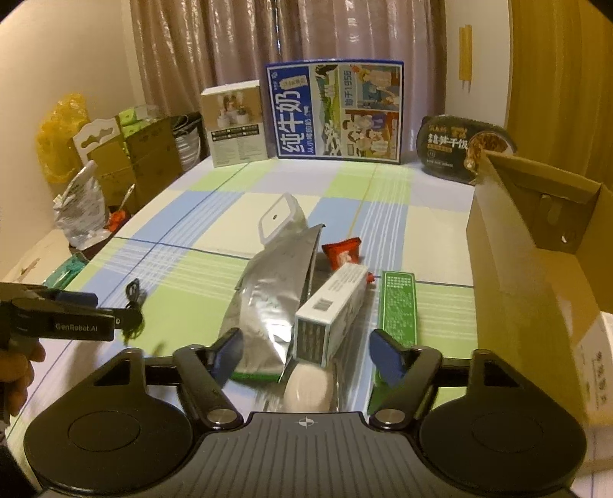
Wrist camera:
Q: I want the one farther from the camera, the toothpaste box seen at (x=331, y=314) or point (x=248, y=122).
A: I'd go with point (x=248, y=122).
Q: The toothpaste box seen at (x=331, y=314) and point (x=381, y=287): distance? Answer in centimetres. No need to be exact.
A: It's about 7 cm.
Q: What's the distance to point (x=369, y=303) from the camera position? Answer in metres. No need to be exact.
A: Looks like 0.29 m.
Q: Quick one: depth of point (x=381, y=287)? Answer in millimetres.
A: It's about 236 mm away.
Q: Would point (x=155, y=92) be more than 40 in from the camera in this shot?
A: yep
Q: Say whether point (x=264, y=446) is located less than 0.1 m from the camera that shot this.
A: yep
